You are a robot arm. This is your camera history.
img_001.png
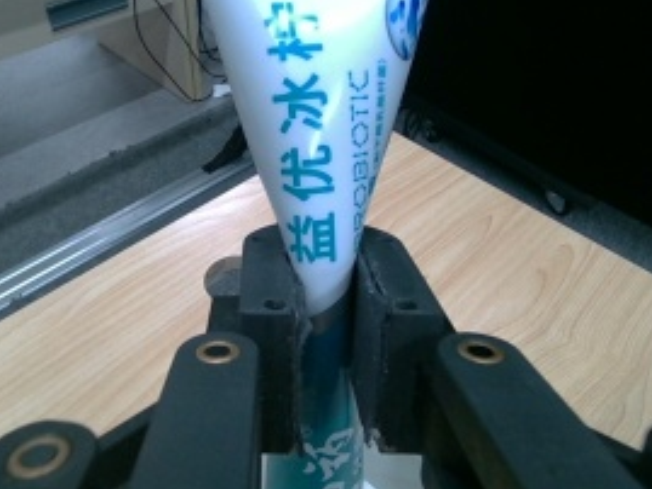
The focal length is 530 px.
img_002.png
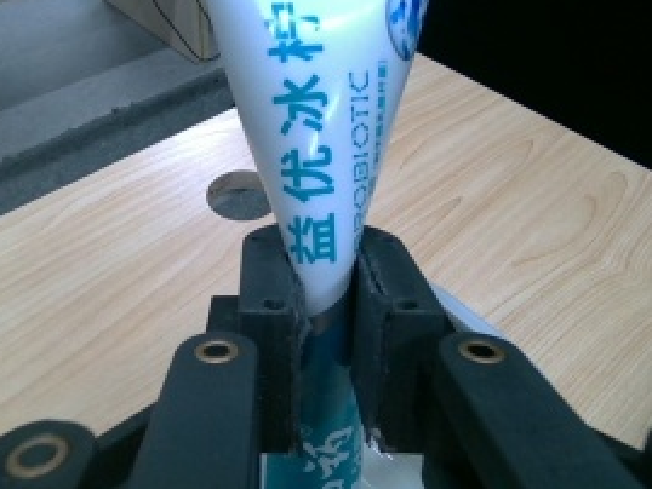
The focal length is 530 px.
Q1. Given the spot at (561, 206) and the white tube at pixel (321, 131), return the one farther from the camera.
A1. The spot at (561, 206).

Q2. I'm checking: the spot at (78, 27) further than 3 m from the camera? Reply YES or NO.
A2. NO.

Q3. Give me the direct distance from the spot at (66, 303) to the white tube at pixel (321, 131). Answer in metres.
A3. About 0.26 m.

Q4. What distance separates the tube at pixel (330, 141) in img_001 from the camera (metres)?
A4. About 0.07 m.

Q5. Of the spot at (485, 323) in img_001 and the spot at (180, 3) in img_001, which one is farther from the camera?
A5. The spot at (180, 3) in img_001.

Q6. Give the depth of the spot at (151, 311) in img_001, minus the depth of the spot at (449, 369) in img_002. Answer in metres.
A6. 0.30 m.

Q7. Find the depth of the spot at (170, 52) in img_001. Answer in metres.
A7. About 1.52 m.

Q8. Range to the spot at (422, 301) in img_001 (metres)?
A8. About 0.08 m.

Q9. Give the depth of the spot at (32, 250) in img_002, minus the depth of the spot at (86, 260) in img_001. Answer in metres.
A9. -0.87 m.

